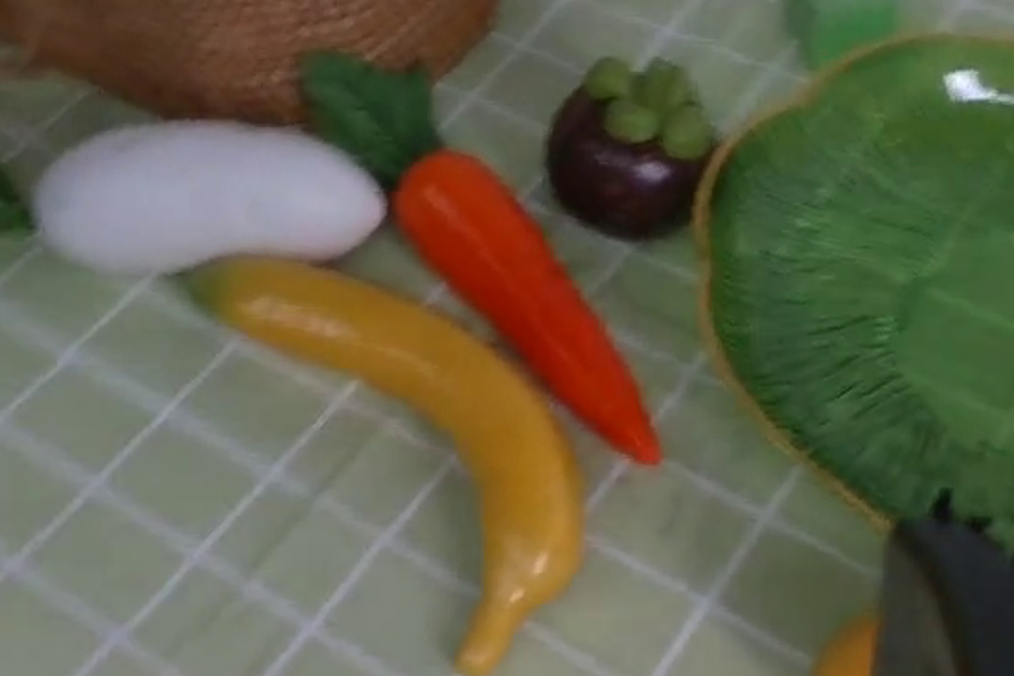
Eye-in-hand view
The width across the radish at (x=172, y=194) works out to 50 millimetres.
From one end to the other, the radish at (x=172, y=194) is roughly 124 millimetres.
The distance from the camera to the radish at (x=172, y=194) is 589 millimetres.
